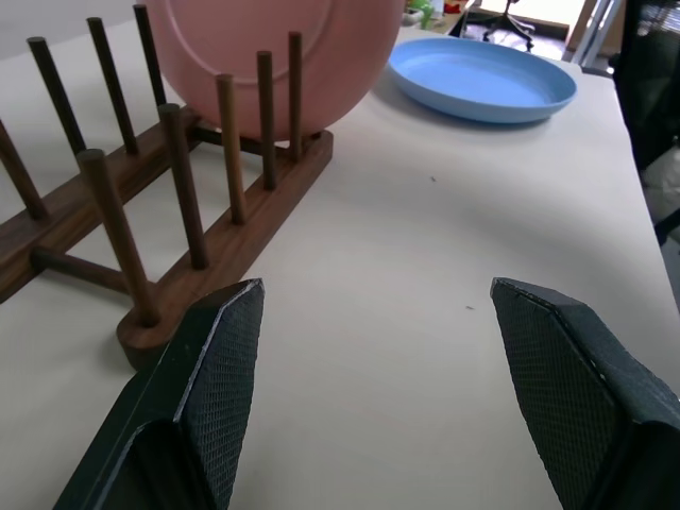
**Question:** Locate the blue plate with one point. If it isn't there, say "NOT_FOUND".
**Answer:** (485, 80)

